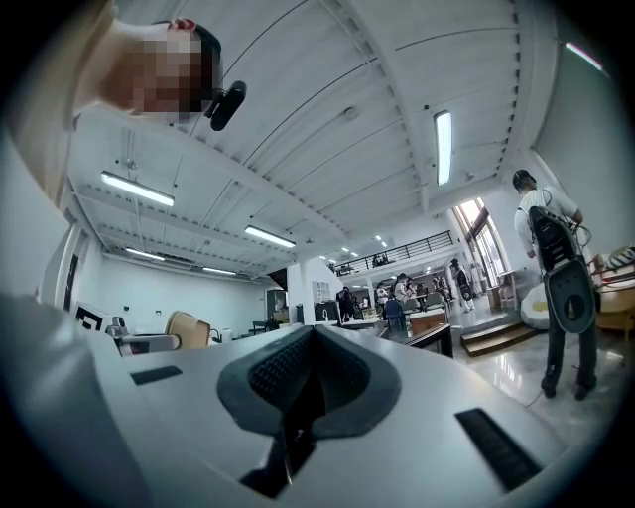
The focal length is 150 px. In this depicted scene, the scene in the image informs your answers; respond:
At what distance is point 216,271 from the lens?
450.5cm

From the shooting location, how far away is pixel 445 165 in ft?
4.63

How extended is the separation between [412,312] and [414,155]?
3.25 meters

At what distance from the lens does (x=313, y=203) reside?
257.1 centimetres

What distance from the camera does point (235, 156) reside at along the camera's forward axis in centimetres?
152.2

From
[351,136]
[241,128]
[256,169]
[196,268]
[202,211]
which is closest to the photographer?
[241,128]

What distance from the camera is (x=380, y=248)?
498.3cm

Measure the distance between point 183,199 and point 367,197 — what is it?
3.20 meters

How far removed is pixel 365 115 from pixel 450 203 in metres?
2.55

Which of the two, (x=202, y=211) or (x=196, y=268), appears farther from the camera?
(x=196, y=268)

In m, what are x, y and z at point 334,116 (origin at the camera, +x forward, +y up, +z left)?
(1.244, 1.402, -0.182)

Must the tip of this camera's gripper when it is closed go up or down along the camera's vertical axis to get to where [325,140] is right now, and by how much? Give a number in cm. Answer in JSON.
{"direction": "up", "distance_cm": 133.8}

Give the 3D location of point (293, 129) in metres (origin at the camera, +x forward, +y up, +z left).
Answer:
(1.341, 1.311, 0.257)

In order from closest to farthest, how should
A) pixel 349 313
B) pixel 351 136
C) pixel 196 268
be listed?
pixel 351 136 < pixel 349 313 < pixel 196 268

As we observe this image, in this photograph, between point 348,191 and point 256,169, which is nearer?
point 256,169

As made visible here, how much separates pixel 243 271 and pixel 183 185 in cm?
354.9

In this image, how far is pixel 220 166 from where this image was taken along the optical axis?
1.43 meters

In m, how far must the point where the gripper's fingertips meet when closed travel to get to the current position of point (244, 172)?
2.09

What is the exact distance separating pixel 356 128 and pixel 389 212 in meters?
2.08

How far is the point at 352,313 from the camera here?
3595mm

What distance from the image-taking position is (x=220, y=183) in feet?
6.05

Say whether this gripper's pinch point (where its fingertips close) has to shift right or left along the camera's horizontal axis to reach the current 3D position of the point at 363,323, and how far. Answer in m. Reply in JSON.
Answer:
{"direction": "right", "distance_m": 0.890}

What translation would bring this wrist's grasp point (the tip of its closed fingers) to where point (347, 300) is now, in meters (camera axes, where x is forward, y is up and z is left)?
(3.680, -1.212, -0.804)

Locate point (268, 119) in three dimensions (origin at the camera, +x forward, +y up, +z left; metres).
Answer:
(1.199, 1.347, 0.497)

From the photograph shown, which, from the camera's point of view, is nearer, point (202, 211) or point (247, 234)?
point (202, 211)

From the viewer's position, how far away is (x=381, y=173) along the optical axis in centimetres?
201.2

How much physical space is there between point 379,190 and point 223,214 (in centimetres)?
284.6
